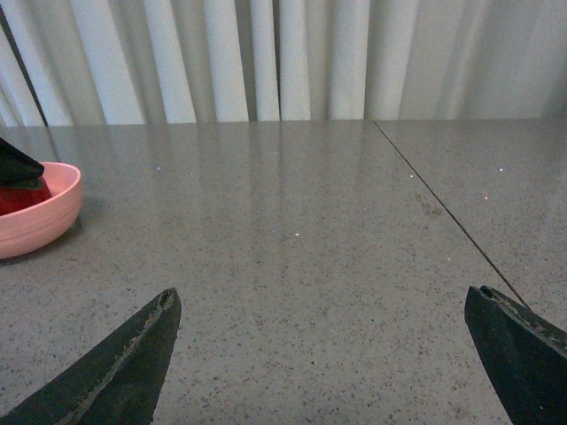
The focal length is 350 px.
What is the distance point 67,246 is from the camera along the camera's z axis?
0.339 metres

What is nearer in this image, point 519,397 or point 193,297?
point 519,397

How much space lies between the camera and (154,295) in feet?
0.919

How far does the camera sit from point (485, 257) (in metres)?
0.322

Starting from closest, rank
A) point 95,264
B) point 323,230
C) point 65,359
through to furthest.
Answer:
point 65,359 < point 95,264 < point 323,230

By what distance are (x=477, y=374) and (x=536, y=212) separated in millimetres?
260

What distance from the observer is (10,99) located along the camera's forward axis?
27.11 inches

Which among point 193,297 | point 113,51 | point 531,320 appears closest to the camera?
point 531,320

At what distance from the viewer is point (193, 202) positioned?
1.376ft

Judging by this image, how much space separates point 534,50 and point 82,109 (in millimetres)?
897

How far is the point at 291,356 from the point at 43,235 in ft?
0.806

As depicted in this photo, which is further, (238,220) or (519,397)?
(238,220)

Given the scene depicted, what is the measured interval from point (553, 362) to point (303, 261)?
25.0 centimetres

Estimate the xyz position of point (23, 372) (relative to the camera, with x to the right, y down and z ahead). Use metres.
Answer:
(-0.166, 0.099, 0.222)

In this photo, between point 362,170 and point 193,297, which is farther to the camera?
point 362,170

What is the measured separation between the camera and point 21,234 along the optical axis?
0.293 metres

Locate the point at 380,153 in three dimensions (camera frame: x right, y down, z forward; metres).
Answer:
(0.152, -0.100, 0.557)

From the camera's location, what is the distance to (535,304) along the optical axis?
10.62 inches

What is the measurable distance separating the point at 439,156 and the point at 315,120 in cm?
26.2

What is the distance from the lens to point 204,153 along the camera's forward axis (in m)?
0.564

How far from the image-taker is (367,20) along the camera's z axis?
25.08 inches

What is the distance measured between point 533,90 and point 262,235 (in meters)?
0.698

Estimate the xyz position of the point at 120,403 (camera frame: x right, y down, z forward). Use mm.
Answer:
(-32, 37, 69)
